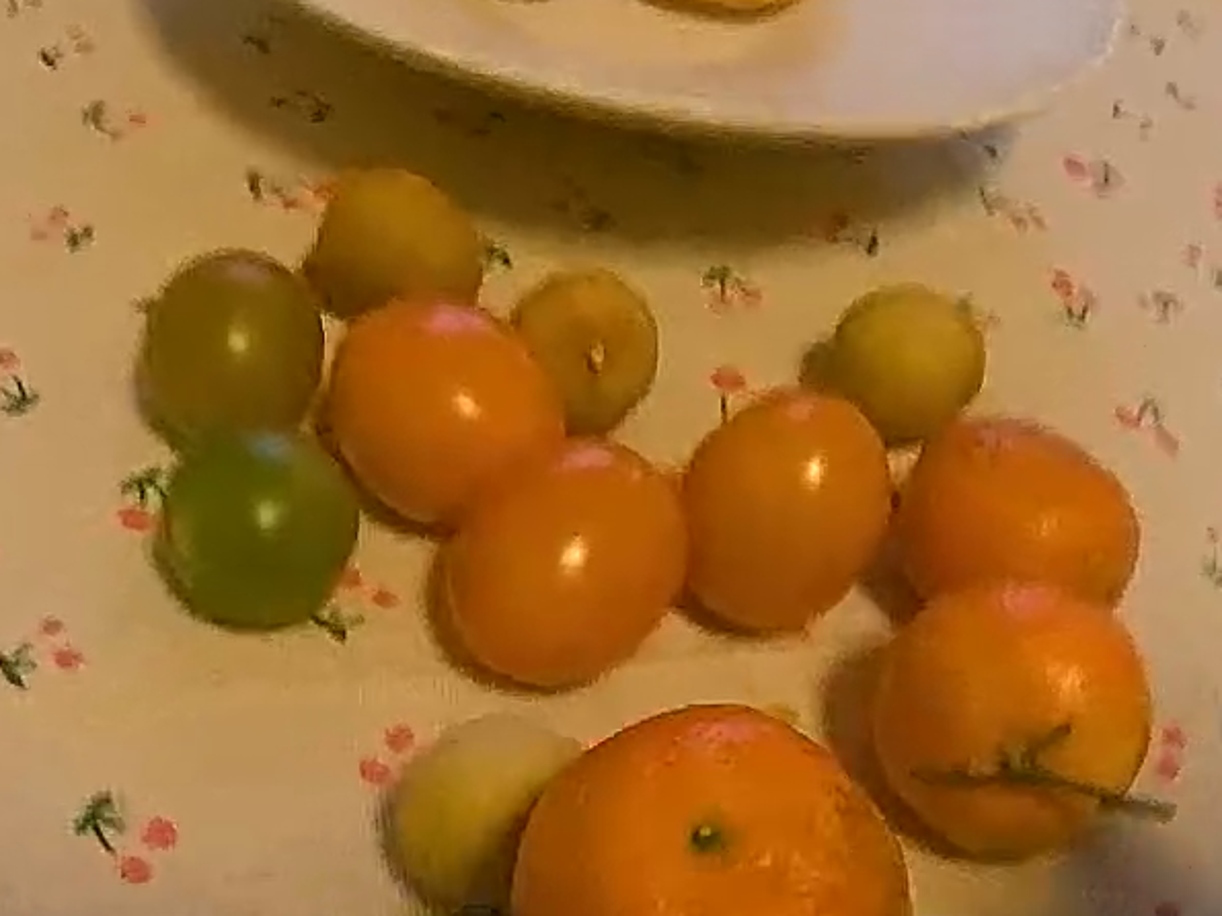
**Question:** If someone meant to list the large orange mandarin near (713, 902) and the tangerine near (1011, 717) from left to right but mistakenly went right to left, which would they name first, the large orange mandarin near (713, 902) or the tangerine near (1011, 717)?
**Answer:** the tangerine

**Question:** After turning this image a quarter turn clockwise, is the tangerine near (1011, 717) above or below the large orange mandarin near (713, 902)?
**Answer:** below

